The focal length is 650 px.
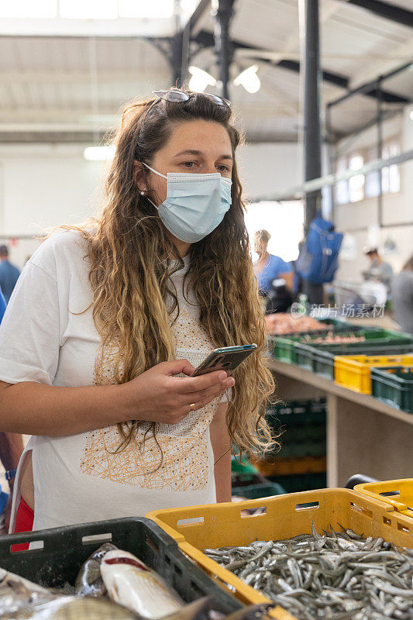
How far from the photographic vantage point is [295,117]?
1616cm

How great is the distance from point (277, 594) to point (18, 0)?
1288 centimetres

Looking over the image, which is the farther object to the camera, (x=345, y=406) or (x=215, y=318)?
(x=345, y=406)

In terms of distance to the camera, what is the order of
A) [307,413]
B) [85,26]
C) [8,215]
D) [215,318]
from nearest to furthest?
[215,318] → [307,413] → [85,26] → [8,215]

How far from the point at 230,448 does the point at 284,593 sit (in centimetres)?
77

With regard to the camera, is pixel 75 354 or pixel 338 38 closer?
pixel 75 354

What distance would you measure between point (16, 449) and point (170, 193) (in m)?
0.93

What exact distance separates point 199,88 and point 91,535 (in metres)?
8.38

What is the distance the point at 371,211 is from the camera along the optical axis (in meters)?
16.2

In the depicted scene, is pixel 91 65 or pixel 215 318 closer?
pixel 215 318

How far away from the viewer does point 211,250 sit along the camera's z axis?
1819 mm

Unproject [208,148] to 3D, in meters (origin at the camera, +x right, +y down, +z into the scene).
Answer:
(0.01, -0.40, 1.61)

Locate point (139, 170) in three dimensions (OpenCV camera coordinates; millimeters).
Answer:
(-173, -362, 1704)

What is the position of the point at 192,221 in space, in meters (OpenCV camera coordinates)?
(-0.04, -0.23, 1.69)

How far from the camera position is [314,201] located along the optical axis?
6.63 metres

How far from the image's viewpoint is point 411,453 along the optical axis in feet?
11.6

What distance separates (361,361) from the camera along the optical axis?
11.5ft

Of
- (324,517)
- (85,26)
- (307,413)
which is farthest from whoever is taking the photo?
(85,26)

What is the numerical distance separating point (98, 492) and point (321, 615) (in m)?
0.64

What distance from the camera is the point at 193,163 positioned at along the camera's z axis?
163cm

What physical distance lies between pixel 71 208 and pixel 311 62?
10.6 metres

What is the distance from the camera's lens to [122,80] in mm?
14227

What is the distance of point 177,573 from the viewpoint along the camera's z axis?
1021mm
